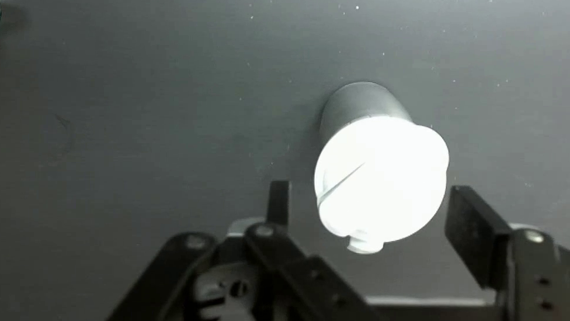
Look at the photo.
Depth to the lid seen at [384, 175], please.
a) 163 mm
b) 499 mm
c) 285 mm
c
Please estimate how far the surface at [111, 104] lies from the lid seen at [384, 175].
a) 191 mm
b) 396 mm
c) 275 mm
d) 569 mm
b
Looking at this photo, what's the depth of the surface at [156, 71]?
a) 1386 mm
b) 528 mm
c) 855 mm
b
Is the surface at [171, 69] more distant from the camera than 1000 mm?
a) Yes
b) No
b
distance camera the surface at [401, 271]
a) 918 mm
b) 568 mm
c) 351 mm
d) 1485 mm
b
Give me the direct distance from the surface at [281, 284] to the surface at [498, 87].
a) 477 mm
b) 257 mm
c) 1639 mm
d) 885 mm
a
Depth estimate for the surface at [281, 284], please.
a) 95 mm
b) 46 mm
a
